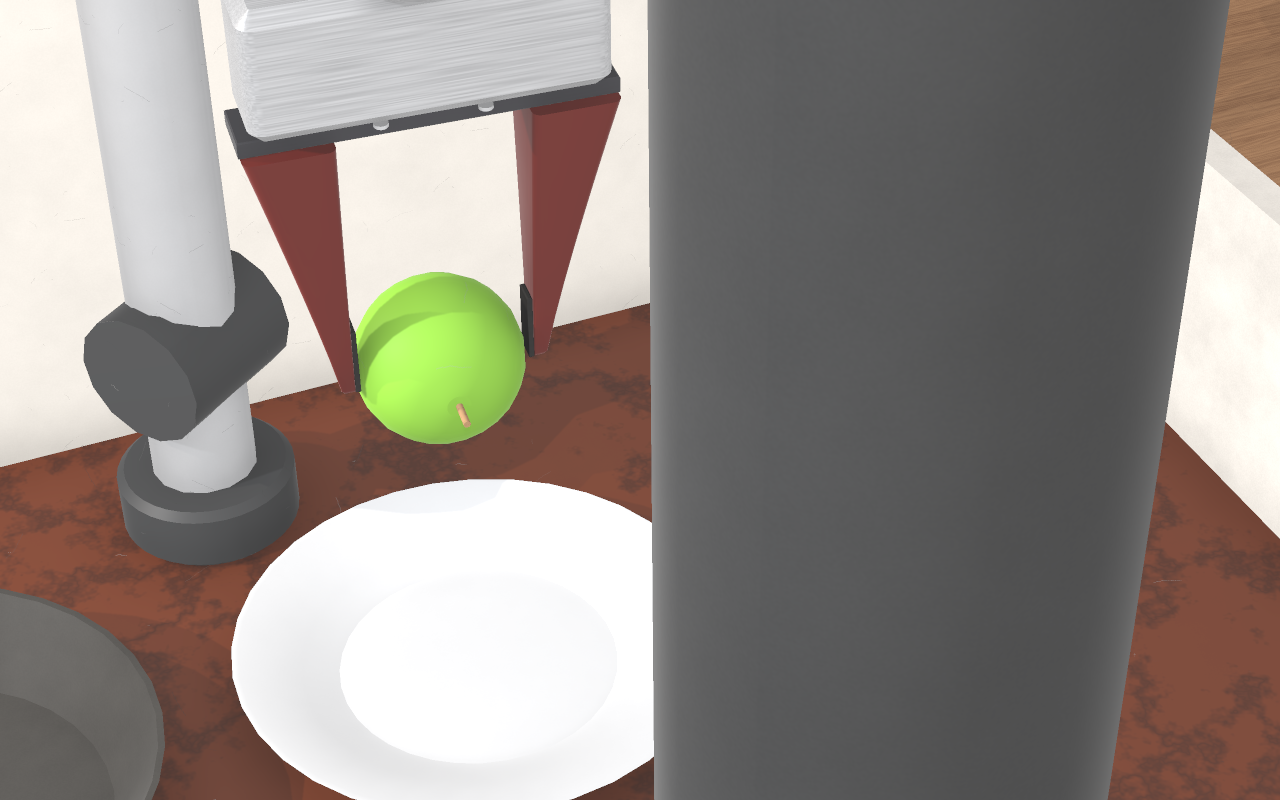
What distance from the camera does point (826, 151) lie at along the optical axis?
0.302 metres

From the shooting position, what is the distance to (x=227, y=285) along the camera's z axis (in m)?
1.146

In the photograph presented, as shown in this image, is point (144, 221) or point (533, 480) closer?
point (144, 221)

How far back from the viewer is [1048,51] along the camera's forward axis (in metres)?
0.289

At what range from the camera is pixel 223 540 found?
119.8 centimetres

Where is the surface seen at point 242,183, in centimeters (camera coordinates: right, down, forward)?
(-20.4, -11.1, 123.4)

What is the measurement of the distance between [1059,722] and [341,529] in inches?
33.96

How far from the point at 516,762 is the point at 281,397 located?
1.028ft

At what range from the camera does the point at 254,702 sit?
1.104 metres

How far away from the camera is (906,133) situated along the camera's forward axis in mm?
295

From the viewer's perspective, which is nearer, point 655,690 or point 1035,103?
point 1035,103

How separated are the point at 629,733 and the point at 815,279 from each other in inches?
31.54

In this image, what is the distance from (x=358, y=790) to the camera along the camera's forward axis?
1060 mm

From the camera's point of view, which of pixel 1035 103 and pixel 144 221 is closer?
pixel 1035 103

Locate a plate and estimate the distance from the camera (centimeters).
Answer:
(457, 645), 115.7 centimeters

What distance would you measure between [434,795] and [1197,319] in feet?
1.547

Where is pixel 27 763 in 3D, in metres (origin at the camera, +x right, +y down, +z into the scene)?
(-0.279, 0.166, 1.097)

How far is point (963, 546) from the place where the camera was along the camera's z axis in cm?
33.6
